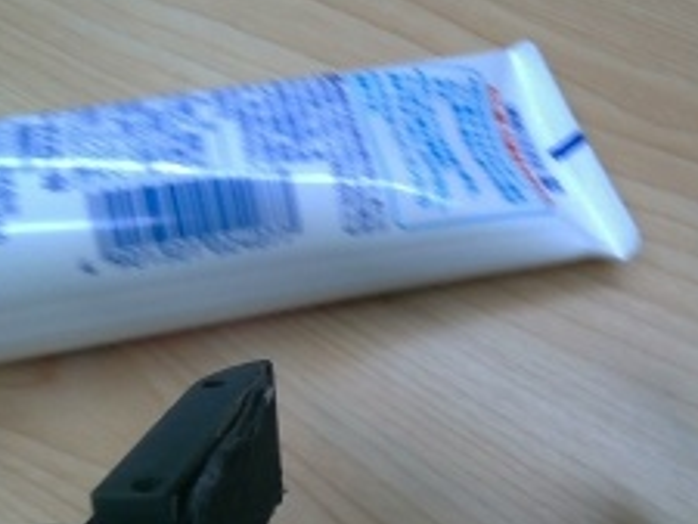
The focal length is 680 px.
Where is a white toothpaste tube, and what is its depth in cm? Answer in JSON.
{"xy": [23, 237], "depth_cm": 10.4}
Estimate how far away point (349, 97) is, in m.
0.128
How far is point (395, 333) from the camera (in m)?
0.134
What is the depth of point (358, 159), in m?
0.120
